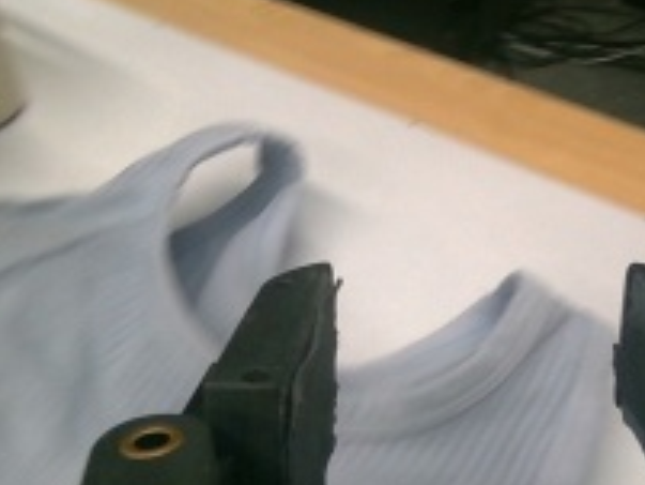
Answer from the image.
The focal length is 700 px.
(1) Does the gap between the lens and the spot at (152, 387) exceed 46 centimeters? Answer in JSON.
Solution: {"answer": false}
